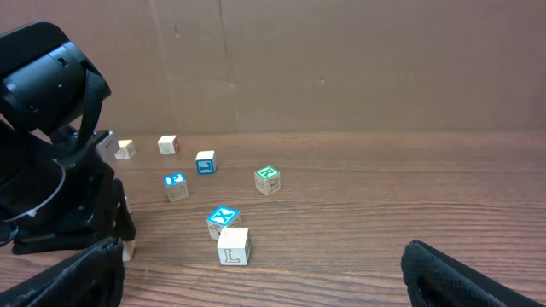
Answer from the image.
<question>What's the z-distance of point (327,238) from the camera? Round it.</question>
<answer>Roughly 0.33 metres.</answer>
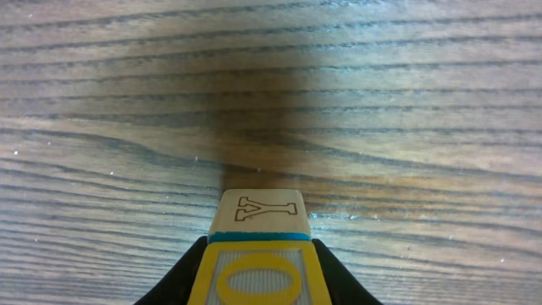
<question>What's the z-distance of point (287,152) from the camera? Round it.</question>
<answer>Roughly 0.10 metres.</answer>
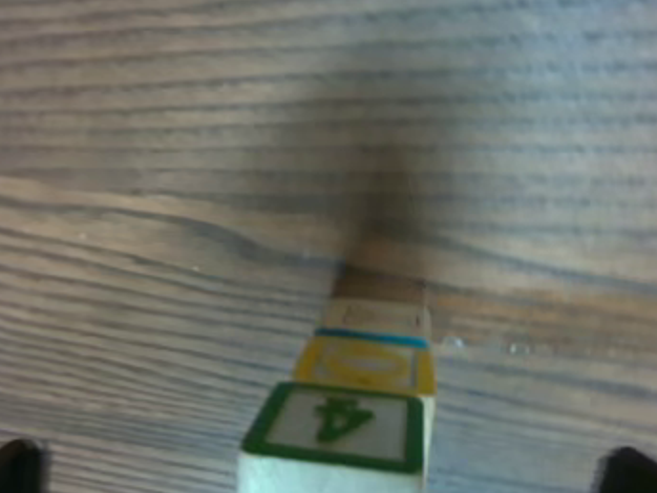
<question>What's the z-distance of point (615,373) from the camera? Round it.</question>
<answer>Roughly 0.18 metres.</answer>
